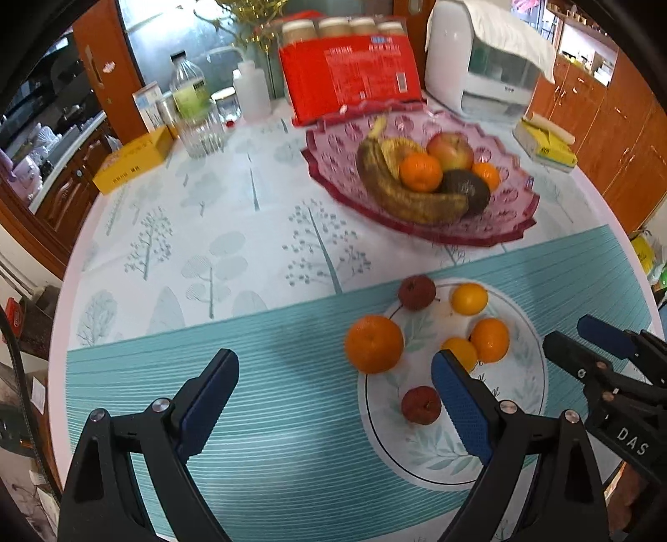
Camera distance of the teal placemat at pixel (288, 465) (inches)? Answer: 6.6 inches
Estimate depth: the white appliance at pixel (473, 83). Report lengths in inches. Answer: 12.9 inches
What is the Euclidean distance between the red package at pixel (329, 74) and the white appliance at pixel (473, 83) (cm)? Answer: 28.3 centimeters
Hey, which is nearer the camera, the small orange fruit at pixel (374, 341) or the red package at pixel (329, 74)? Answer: the small orange fruit
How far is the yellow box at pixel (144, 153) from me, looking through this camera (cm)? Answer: 34.6 centimeters
